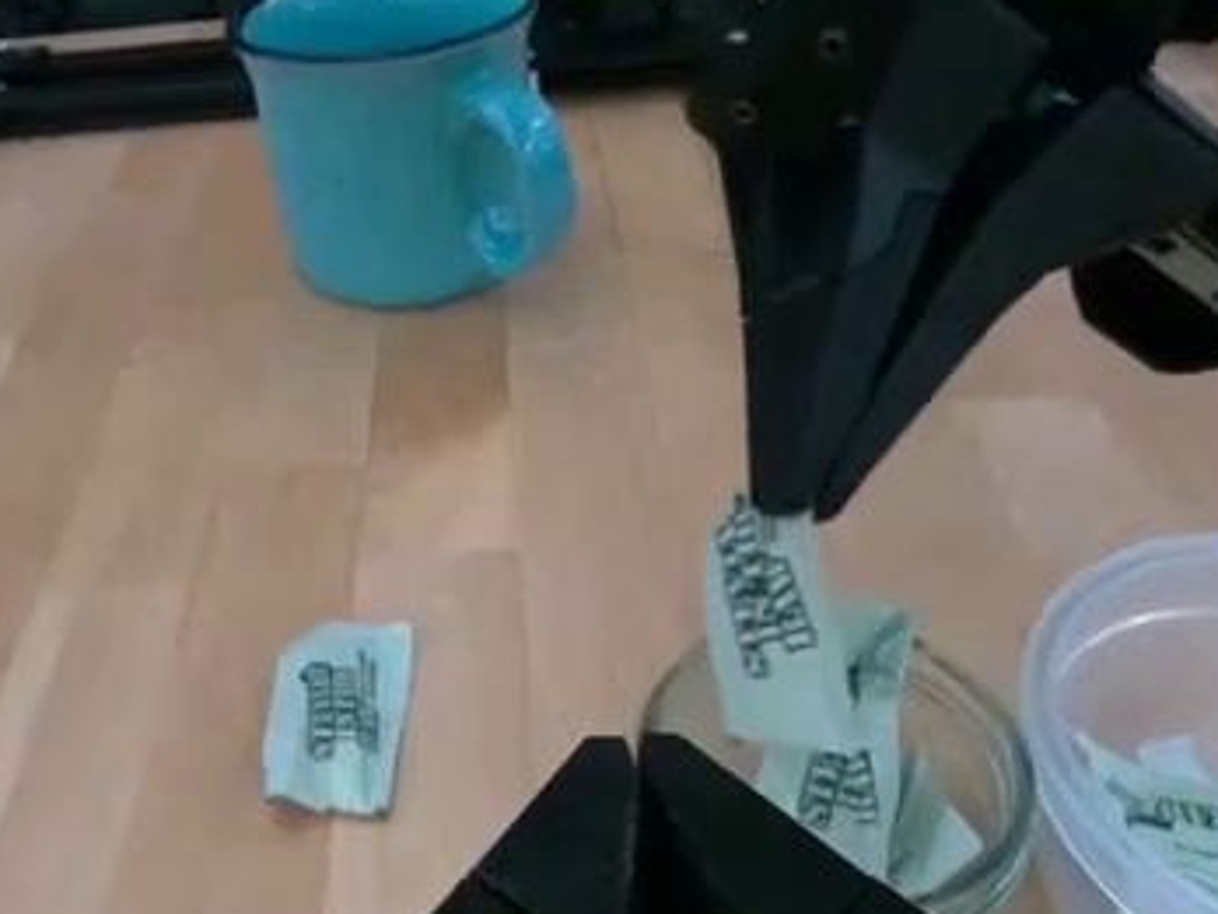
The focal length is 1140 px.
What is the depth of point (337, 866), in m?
0.25
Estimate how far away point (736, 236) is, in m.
0.20
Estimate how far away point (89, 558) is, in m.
0.34
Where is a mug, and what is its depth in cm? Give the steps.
Pixel: (418, 148)
Edge pixels: (276, 168), (536, 97)
Span in pixels = sqrt((536 - 276)^2 + (168 - 97)^2) = 270 px
Actual span: about 9.6 cm
Distance from the camera = focal length * actual span / span in pixels = 1140 * 9.6 / 270 = 40.5 cm
